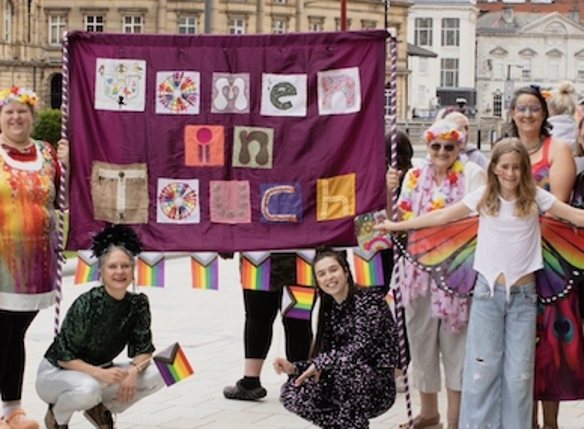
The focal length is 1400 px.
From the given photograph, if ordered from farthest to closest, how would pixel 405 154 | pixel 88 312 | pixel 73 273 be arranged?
1. pixel 73 273
2. pixel 405 154
3. pixel 88 312

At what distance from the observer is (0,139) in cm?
873

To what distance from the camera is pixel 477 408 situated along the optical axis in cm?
814

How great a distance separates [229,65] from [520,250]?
2.39 meters

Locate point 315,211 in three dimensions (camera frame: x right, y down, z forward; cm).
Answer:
(15, -2, 924)

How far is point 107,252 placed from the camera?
27.4ft

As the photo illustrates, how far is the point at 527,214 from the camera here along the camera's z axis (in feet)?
26.5

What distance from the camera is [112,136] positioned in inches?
364

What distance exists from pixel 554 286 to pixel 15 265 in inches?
128

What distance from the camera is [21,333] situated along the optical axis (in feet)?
29.0

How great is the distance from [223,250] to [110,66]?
143cm

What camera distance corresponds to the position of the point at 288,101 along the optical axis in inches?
364

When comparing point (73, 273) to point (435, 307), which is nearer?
point (435, 307)

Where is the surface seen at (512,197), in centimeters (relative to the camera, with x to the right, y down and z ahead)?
(127, -10, 812)

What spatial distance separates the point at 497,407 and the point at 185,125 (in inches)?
109

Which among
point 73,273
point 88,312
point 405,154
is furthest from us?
point 73,273

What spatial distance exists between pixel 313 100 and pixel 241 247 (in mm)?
1090

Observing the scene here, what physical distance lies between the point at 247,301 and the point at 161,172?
1.26 meters

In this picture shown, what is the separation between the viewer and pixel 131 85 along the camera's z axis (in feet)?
30.3

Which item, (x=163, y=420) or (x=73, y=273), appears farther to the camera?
(x=73, y=273)

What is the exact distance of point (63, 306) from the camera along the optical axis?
47.6 feet

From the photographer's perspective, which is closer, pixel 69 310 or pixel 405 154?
pixel 69 310

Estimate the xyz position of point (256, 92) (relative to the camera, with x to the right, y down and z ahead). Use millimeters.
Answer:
(-234, -805, 9249)
